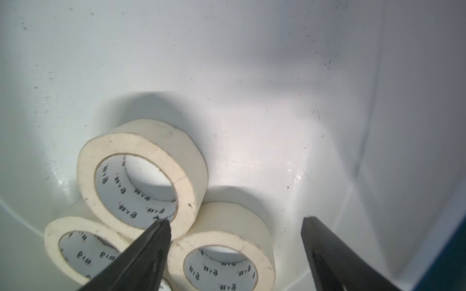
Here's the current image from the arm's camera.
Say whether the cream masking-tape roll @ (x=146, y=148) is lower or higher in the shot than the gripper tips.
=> The cream masking-tape roll @ (x=146, y=148) is higher in the shot.
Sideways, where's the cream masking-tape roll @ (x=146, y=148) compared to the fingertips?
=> Just about 7.0 cm to the left.
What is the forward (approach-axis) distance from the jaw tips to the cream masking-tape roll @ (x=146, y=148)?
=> 5.3 cm along the approach axis.
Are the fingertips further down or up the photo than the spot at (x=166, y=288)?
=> The fingertips are further up in the photo.
